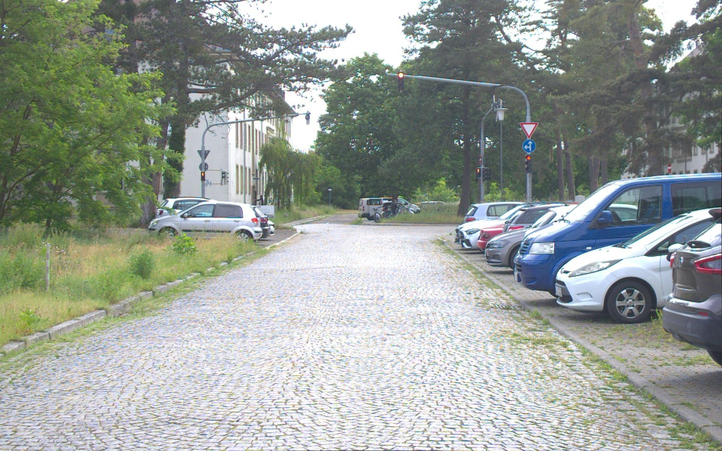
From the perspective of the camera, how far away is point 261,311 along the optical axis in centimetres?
1794

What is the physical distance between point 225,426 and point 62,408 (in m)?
1.63

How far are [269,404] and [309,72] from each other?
5211 centimetres

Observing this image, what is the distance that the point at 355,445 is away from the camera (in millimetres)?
8095

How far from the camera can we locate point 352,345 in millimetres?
13600

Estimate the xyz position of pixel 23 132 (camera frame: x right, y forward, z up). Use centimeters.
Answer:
(-1077, 4137, 281)

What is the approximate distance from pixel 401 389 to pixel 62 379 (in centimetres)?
309

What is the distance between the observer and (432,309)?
18.6m

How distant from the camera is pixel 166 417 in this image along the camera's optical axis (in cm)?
908

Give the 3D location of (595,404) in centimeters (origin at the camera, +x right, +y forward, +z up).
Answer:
(188, 1019, -144)

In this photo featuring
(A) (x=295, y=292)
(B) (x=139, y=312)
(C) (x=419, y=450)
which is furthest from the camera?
(A) (x=295, y=292)

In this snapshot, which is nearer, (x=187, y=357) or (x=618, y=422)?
(x=618, y=422)

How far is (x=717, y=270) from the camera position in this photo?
10.6 m

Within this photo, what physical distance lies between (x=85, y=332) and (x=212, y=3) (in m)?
50.8

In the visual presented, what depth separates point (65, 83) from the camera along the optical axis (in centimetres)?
3932

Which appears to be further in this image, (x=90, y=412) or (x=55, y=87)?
(x=55, y=87)

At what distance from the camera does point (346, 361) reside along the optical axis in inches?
477

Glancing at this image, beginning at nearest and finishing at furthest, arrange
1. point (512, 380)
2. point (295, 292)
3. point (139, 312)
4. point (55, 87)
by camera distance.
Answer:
point (512, 380) < point (139, 312) < point (295, 292) < point (55, 87)

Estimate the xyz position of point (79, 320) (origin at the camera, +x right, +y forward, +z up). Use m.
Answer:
(-3.59, 16.58, -1.27)

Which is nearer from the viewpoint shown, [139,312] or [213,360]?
[213,360]

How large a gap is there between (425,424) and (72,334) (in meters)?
7.75

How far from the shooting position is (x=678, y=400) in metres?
10.3

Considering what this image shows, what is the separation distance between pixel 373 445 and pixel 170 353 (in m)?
5.54
